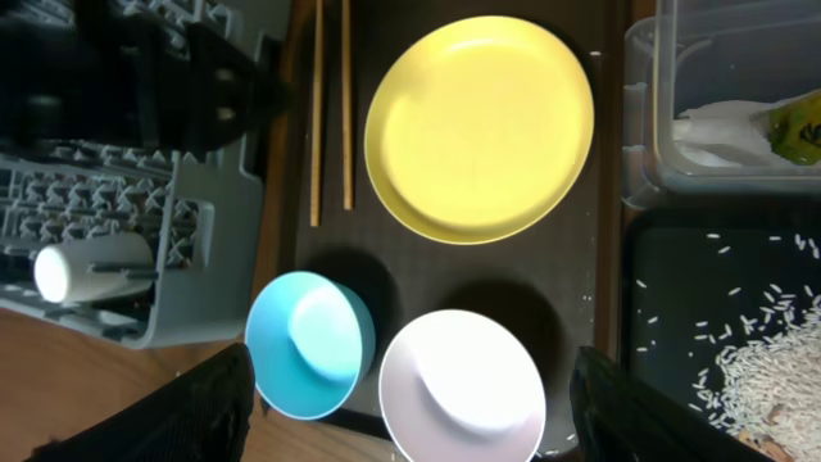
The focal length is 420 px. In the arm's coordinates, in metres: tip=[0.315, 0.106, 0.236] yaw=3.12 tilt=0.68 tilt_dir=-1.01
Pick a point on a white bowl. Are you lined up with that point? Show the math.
White bowl: pixel (463, 403)
Where the gripper would land if lowered vertically: (539, 312)
Offset right in the picture ≈ -0.057 m
Offset up in the picture ≈ -0.070 m
Picture right, in the arm's axes = (cos(yaw), sin(yaw)) = (cos(3.12), sin(3.12)) = (-1.000, 0.022)
Picture up, in the arm's axes = (-sin(yaw), cos(yaw)) = (-0.022, -1.000)
Move = offset right · picture right + offset up · picture up = -0.057 · (-1.000, 0.022) + (-0.070) · (-0.022, -1.000) = (0.059, 0.069) m
Target = tip + move = (0.315, 0.106) + (0.059, 0.069) = (0.374, 0.175) m
Length of the move = √(0.059² + 0.069²) = 0.091 m
Lined up (within 0.02 m)? 0.091 ≥ 0.02, so no
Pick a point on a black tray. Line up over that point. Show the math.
Black tray: pixel (520, 280)
Where the gripper would land if lowered vertically: (539, 312)
Offset right in the picture ≈ -0.015 m
Offset up in the picture ≈ 0.025 m
Picture right, in the arm's axes = (cos(yaw), sin(yaw)) = (cos(3.12), sin(3.12)) = (-1.000, 0.022)
Picture up, in the arm's axes = (-sin(yaw), cos(yaw)) = (-0.022, -1.000)
Move = offset right · picture right + offset up · picture up = -0.015 · (-1.000, 0.022) + 0.025 · (-0.022, -1.000) = (0.014, -0.025) m
Target = tip + move = (0.315, 0.106) + (0.014, -0.025) = (0.329, 0.081) m
Length of the move = √(0.014² + (-0.025)²) = 0.029 m
Lined up before moving (within 0.02 m)? 0.029 ≥ 0.02, so no
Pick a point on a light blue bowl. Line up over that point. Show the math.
Light blue bowl: pixel (309, 331)
Where the gripper would land if lowered vertically: (539, 312)
Offset right in the picture ≈ -0.211 m
Offset up in the picture ≈ -0.025 m
Picture right, in the arm's axes = (cos(yaw), sin(yaw)) = (cos(3.12), sin(3.12)) = (-1.000, 0.022)
Picture up, in the arm's axes = (-sin(yaw), cos(yaw)) = (-0.022, -1.000)
Move = offset right · picture right + offset up · picture up = -0.211 · (-1.000, 0.022) + (-0.025) · (-0.022, -1.000) = (0.212, 0.020) m
Target = tip + move = (0.315, 0.106) + (0.212, 0.020) = (0.527, 0.126) m
Length of the move = √(0.212² + 0.020²) = 0.213 m
Lined up before moving (within 0.02 m)? 0.213 ≥ 0.02, so no
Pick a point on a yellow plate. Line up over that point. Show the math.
Yellow plate: pixel (480, 126)
Where the gripper would land if lowered vertically: (539, 312)
Offset right in the picture ≈ -0.042 m
Offset up in the picture ≈ 0.152 m
Picture right, in the arm's axes = (cos(yaw), sin(yaw)) = (cos(3.12), sin(3.12)) = (-1.000, 0.022)
Picture up, in the arm's axes = (-sin(yaw), cos(yaw)) = (-0.022, -1.000)
Move = offset right · picture right + offset up · picture up = -0.042 · (-1.000, 0.022) + 0.152 · (-0.022, -1.000) = (0.039, -0.153) m
Target = tip + move = (0.315, 0.106) + (0.039, -0.153) = (0.354, -0.047) m
Length of the move = √(0.039² + (-0.153)²) = 0.158 m
Lined up before moving (within 0.02 m)? 0.158 ≥ 0.02, so no
